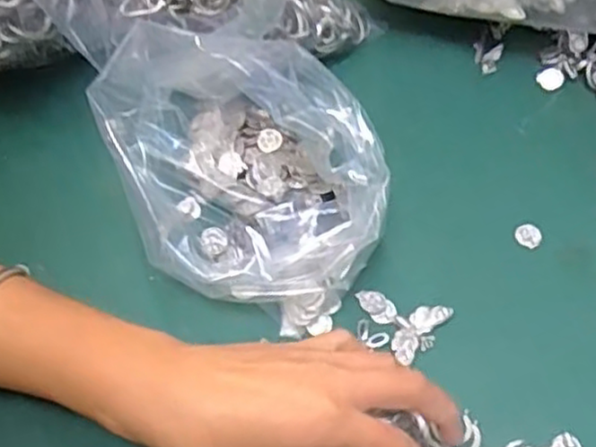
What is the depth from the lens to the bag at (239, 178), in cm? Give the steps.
Opposite edges: (282, 41), (282, 335)
True span parallel to the image plane ≈ 16.0 cm
Span in the image = 335 - 41 = 294 px
Focal length ≈ 720 px
Depth = focal length * true span / span in the image = 720 * 16.0 / 294 = 39.2 cm
